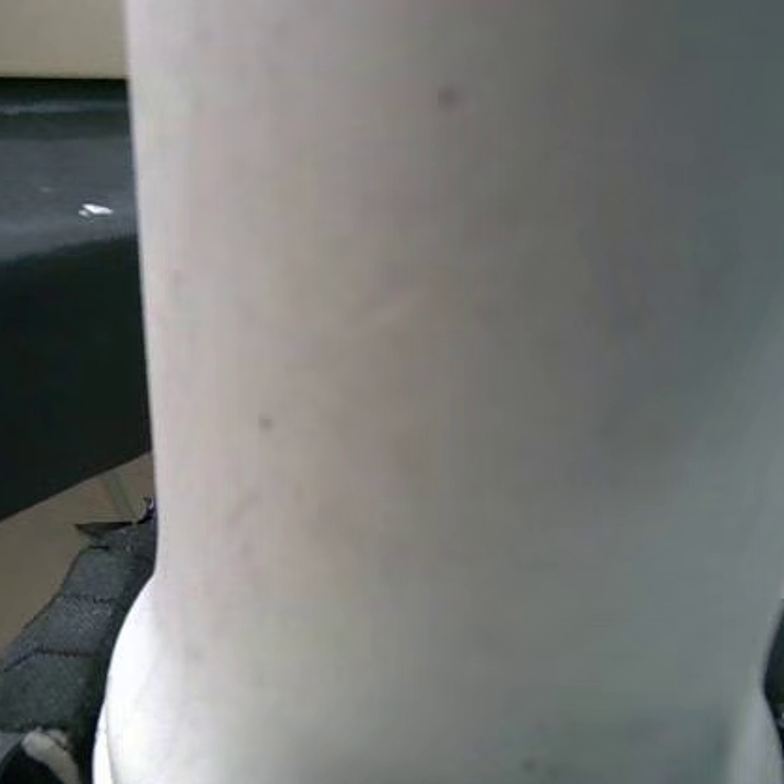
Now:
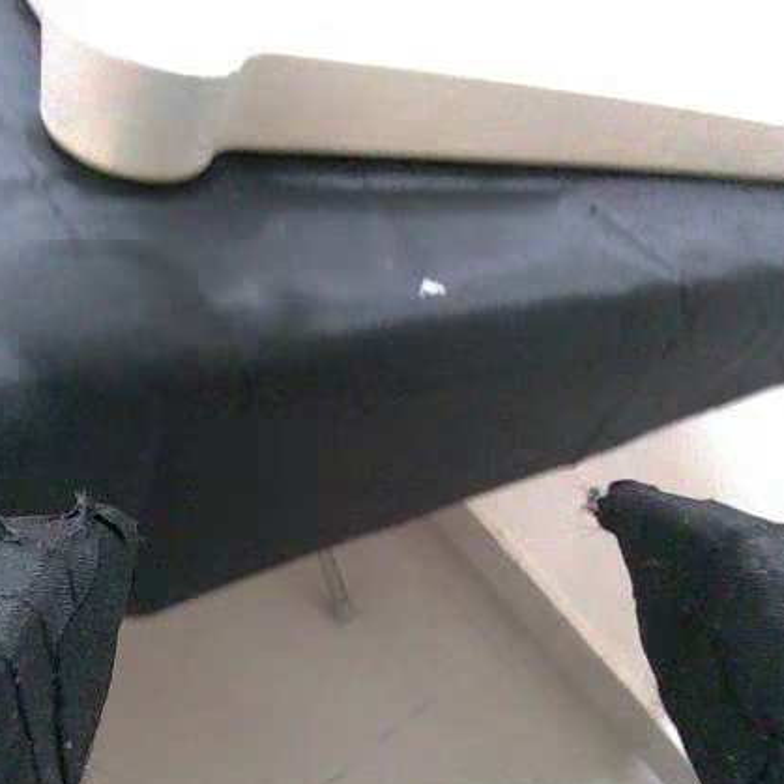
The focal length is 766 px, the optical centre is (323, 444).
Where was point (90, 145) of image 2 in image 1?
out of view
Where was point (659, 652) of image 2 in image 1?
on the gripper
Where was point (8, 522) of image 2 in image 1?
on the gripper
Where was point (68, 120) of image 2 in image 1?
out of view
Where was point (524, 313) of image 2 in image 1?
hidden
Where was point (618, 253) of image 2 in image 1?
hidden
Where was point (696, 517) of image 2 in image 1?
on the gripper
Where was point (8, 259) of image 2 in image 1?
out of view
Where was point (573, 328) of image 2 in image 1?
hidden
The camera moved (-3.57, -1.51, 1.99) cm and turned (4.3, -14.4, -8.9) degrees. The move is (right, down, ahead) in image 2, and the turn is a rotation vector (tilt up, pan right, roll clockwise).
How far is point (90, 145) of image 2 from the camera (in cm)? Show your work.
Same point in image 1: out of view, so can't triangulate
Depth: about 22.3 cm
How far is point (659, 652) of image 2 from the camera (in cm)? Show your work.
Same point in image 1: it moves with the camera, so can't triangulate
Depth: about 9.1 cm
